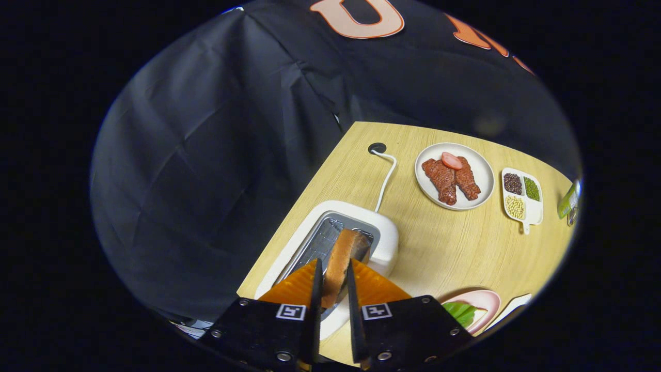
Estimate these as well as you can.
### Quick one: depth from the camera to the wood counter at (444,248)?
26.9 cm

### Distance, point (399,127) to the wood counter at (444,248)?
45.4 cm

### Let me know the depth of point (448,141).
40.8 cm

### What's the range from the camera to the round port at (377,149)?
48.8 cm

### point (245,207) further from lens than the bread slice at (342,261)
yep

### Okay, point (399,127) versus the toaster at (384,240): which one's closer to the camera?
the toaster at (384,240)

